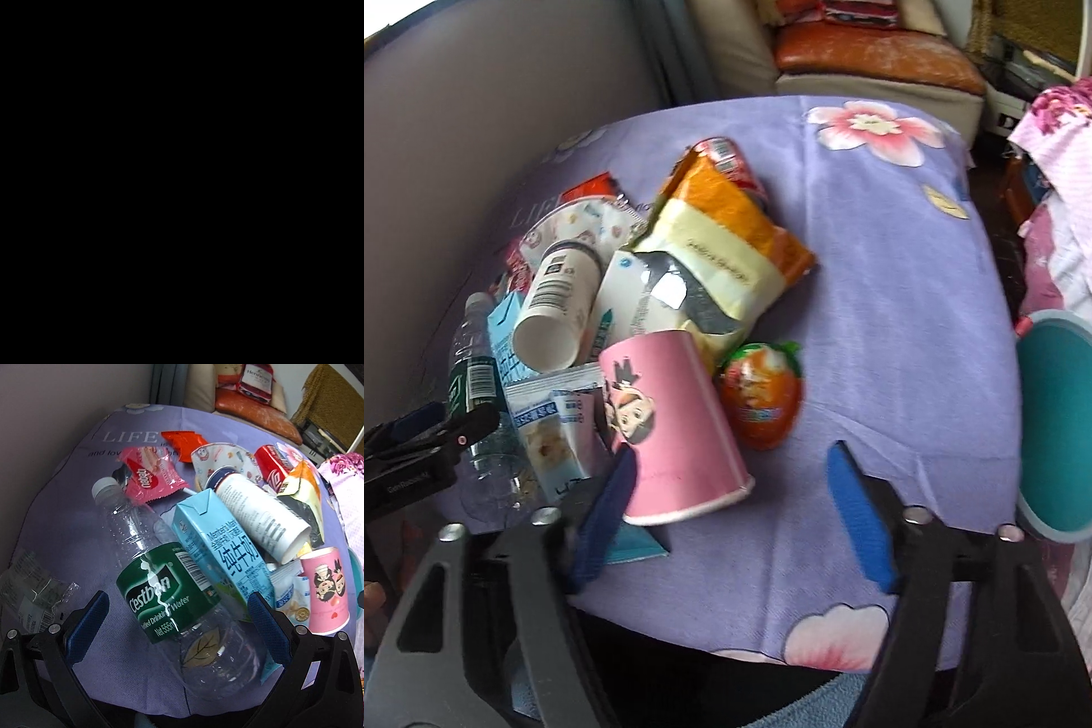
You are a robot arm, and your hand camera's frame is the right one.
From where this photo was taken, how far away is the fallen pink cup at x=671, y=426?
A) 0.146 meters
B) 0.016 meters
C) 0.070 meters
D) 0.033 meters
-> A
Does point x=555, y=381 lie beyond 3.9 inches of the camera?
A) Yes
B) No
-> A
